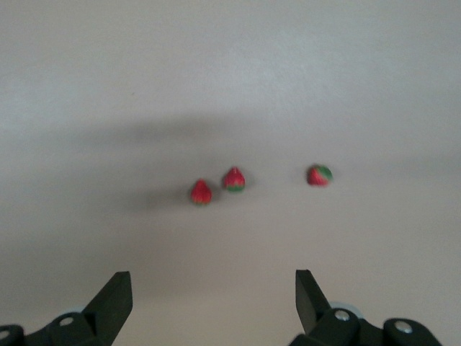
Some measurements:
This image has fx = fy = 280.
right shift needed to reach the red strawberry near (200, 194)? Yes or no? No
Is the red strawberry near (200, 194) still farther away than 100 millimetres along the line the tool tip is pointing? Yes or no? Yes
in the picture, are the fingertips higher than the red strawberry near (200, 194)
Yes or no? No
